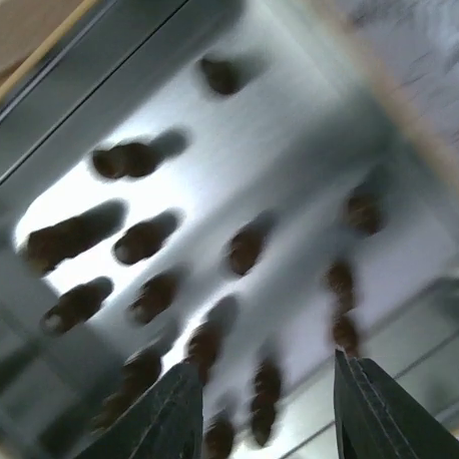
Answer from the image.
Question: How much must you move, and which ways, to put your fingers on the metal tray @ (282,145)? [metres]
Answer: Right 0.001 meters / up 0.027 meters / forward 0.107 meters.

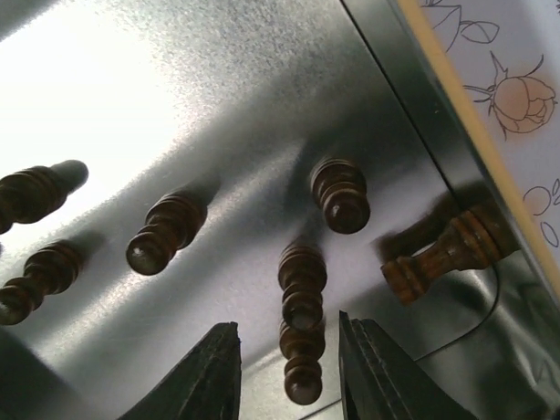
Question: How much must you move, and which ways, to put your fingers on the dark pawn @ (31,192)? [metres]
Answer: Left 0.078 meters / up 0.027 meters / forward 0.029 meters.

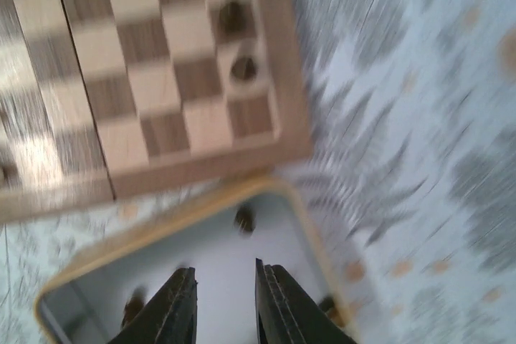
Question: How much must you move, and which ways, to put your fingers on the board @ (136,116)? [metres]
Answer: Left 0.065 meters / up 0.019 meters / forward 0.128 meters.

